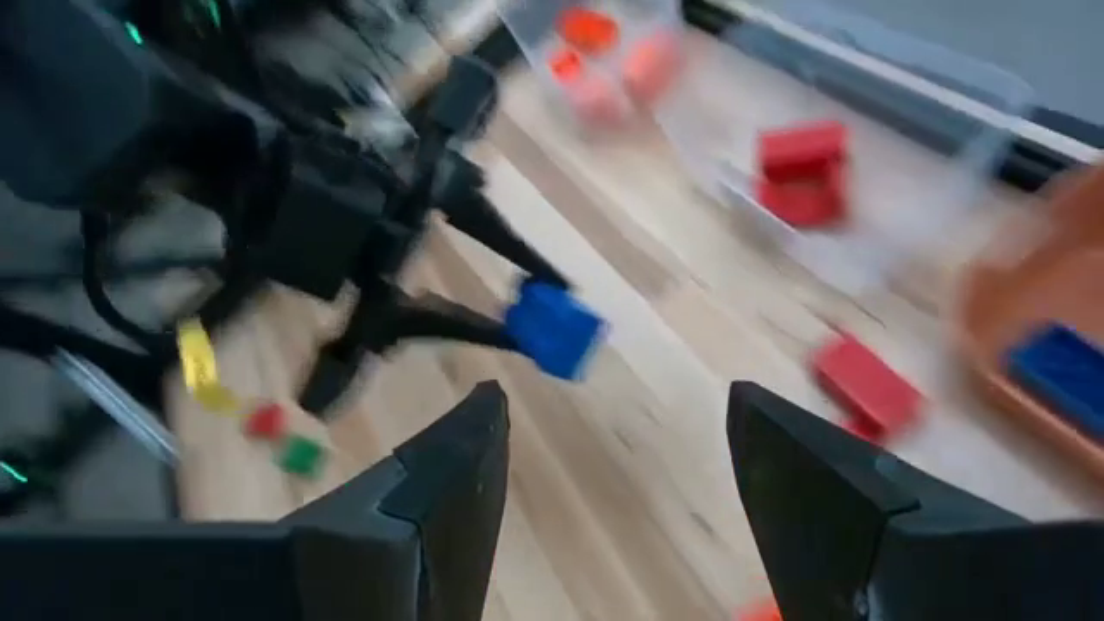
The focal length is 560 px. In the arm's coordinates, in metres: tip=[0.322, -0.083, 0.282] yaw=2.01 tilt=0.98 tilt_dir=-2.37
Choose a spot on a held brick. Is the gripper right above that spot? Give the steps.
Held brick: at (556, 328)
Going straight down, the gripper lands at: (791, 572)
Gap right in the picture ≈ -0.060 m
Gap up in the picture ≈ 0.081 m
Picture right, in the arm's axes = (cos(yaw), sin(yaw)) = (cos(2.01), sin(2.01)) = (-0.425, 0.905)
Picture up, in the arm's axes = (-sin(yaw), cos(yaw)) = (-0.905, -0.425)
Move = gap right × picture right + gap up × picture up = -0.060 × (-0.425, 0.905) + 0.081 × (-0.905, -0.425) = (-0.048, -0.089) m
Goal = tip + move = (0.322, -0.083) + (-0.048, -0.089) = (0.274, -0.172) m
Length of the move = √((-0.048)² + (-0.089)²) = 0.101 m
Lined up (within 0.02 m)? 0.101 ≥ 0.02, so no
